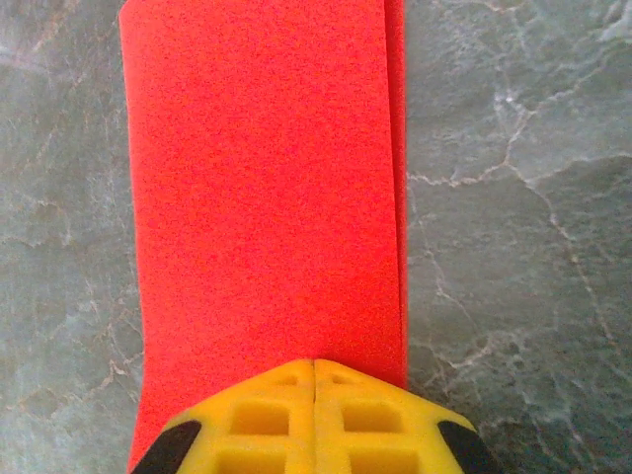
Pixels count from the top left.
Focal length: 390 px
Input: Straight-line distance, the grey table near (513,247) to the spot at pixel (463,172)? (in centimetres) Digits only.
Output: 1.6
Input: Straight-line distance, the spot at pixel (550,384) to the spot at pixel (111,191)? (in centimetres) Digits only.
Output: 14.3
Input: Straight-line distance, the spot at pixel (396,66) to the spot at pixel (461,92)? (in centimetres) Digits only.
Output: 1.4
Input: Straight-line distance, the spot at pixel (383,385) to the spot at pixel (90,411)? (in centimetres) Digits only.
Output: 14.0
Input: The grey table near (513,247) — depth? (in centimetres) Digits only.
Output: 6.6
